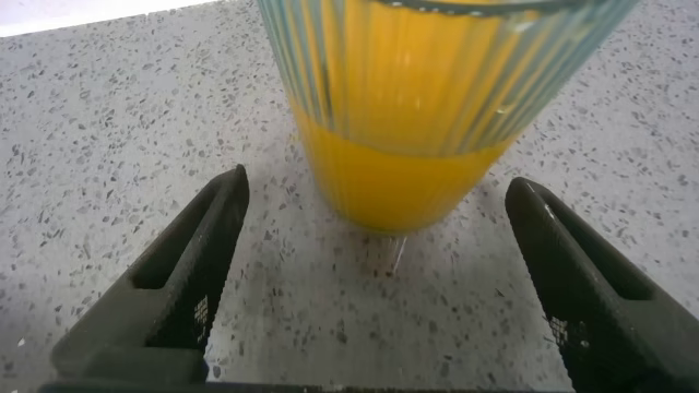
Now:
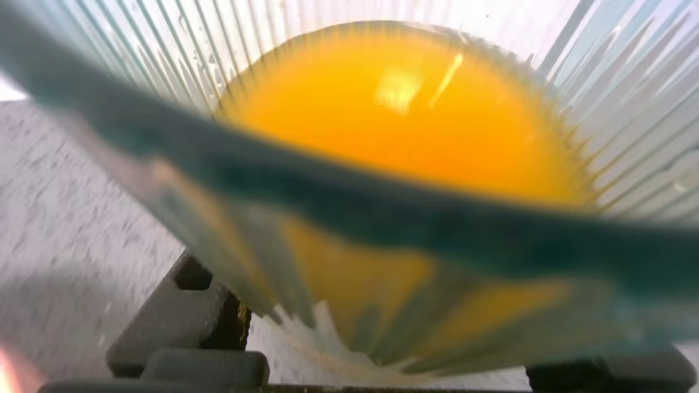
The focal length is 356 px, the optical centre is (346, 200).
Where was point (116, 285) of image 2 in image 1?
[32, 308]
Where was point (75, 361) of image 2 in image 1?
out of view
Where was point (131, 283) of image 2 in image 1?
[55, 302]
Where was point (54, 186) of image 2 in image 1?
out of view
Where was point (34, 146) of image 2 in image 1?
out of view
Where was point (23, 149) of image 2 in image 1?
out of view
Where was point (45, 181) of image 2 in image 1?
out of view
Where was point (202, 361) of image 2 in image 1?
on the gripper
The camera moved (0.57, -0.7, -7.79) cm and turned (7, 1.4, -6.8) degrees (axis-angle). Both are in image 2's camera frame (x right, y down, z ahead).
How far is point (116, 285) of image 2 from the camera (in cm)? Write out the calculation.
Match in image 1: (32, 308)
Lens distortion: small
With the camera's turn undone = (32, 308) rotated by (-7, -1.4, 6.8) degrees = (-11, 319)
Disparity in x = -11 - 116 = -127 px
Pixels from centre = -11 - 346 = -357 px
Depth = (focal length * move right - pixels from centre * move ahead) / disparity = (356 * 0.57 - (-357) * (-7.79)) / (-127) = (202.92 - 2781.03) / (-127) = -2578.11 / (-127) = 20.3 cm
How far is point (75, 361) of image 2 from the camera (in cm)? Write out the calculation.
Match in image 1: out of view, so can't triangulate
Depth: about 18.1 cm
